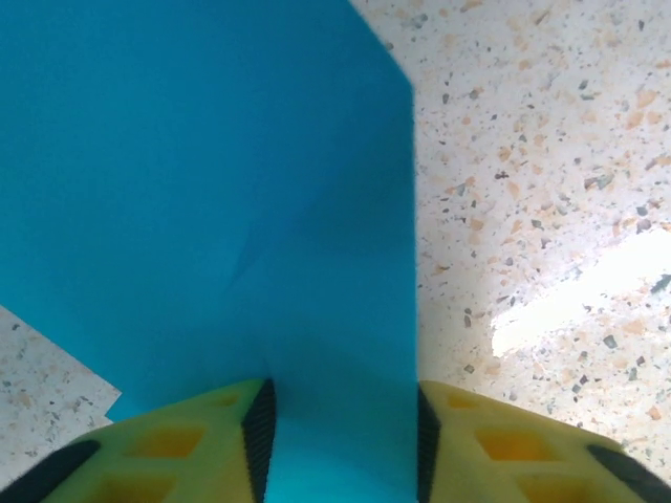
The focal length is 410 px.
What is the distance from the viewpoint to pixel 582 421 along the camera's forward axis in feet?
0.337

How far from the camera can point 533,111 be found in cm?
9.4

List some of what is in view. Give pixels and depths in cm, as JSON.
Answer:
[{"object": "paper", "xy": [210, 210], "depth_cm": 10.2}]

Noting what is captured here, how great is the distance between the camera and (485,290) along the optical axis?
101 millimetres

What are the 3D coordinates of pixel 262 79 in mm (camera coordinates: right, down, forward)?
(-17, -40, 95)

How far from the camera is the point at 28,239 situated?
111 mm

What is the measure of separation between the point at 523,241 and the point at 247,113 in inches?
2.88

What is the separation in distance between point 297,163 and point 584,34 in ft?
0.232

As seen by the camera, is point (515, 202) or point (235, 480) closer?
point (235, 480)

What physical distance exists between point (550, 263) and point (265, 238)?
70 millimetres

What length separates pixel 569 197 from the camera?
0.095 meters

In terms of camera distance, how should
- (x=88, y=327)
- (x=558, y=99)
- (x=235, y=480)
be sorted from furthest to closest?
(x=88, y=327)
(x=558, y=99)
(x=235, y=480)

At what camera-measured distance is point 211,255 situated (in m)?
0.104

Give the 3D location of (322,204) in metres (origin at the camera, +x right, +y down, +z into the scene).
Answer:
(-0.003, -0.011, 0.098)

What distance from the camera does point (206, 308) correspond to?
0.106m

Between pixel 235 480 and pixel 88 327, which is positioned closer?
pixel 235 480

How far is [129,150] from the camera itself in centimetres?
10.2

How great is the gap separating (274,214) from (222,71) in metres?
0.035
